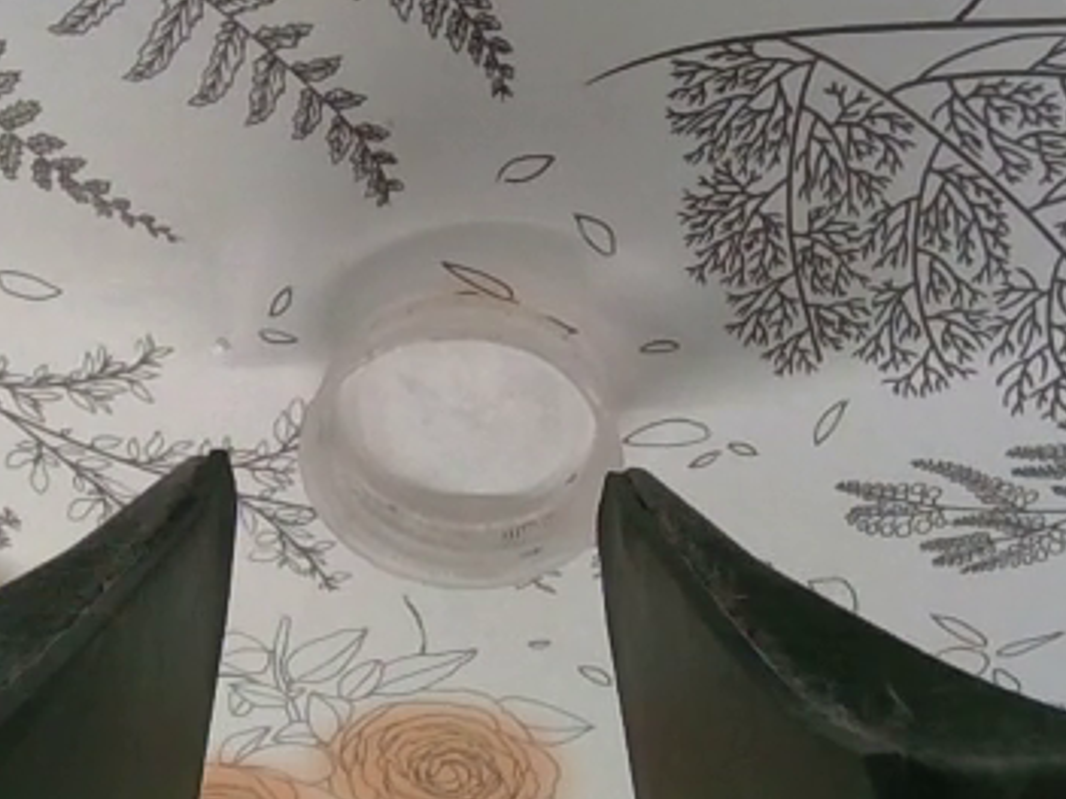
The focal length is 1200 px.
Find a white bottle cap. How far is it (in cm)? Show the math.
Pixel: (457, 423)
Edges: (302, 442), (615, 442)
Span in pixels = 615 - 302 = 313 px
Actual span ≈ 4.3 cm
Distance from the camera = focal length × actual span / span in pixels = 1200 × 4.3 / 313 = 16.5 cm
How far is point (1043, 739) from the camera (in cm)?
6.6
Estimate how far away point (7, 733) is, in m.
0.070
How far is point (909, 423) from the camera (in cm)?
15.7
